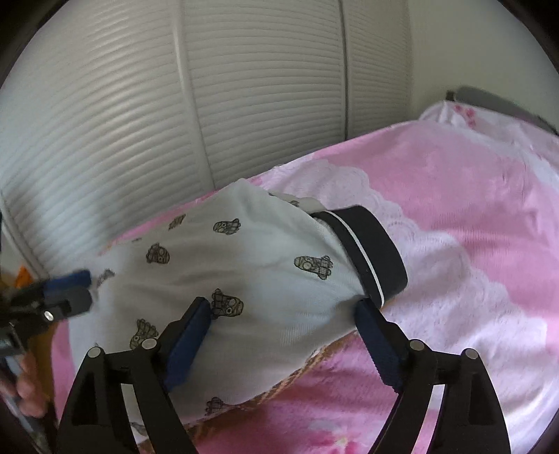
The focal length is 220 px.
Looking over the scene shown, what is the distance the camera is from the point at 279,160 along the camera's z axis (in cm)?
97.8

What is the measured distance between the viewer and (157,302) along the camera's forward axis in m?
0.11

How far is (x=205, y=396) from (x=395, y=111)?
1.85 meters

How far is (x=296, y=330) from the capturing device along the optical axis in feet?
0.32

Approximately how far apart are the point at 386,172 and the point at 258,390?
0.954ft

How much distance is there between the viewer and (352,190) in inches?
9.86

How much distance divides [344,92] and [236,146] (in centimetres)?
71.2

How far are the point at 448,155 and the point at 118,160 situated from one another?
0.89 metres

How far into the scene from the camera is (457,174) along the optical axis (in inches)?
8.75

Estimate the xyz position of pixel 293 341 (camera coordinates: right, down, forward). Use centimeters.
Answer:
(0.5, 4.8, 9.4)

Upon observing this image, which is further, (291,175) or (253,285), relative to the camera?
(291,175)

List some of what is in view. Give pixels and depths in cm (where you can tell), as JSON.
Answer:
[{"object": "bed stand white slatted doors", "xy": [245, 105], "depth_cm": 72.4}, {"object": "white lace-trimmed sheet", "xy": [437, 272]}]

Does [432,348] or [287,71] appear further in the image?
[287,71]

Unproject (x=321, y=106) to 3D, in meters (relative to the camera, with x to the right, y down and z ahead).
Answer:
(0.204, -0.683, 0.938)

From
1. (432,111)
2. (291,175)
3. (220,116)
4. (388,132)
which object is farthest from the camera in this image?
(220,116)

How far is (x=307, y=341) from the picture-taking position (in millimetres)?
94

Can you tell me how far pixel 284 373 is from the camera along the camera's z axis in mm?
86

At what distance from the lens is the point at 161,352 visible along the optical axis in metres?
0.06
